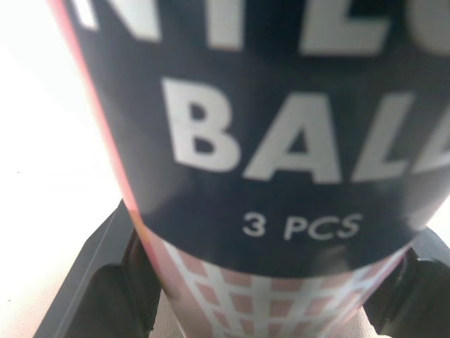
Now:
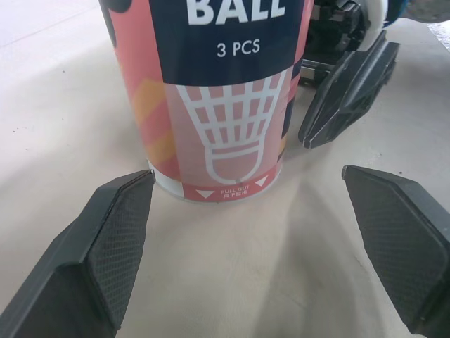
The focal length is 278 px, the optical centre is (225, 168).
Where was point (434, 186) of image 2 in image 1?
out of view
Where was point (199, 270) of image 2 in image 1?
out of view
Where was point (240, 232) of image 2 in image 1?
out of view
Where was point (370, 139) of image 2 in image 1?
out of view
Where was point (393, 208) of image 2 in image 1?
on the gripper
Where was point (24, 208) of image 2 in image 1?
out of view
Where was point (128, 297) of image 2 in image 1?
on the gripper
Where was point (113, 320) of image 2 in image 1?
on the gripper
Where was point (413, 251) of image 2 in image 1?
on the gripper
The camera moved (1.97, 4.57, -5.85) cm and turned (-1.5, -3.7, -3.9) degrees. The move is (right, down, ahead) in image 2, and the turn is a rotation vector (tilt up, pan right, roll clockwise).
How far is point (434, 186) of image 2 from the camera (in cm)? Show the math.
In image 1: out of view, so can't triangulate
Depth ≈ 11.9 cm
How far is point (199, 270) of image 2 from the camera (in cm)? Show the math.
In image 1: out of view, so can't triangulate
Depth ≈ 9.6 cm
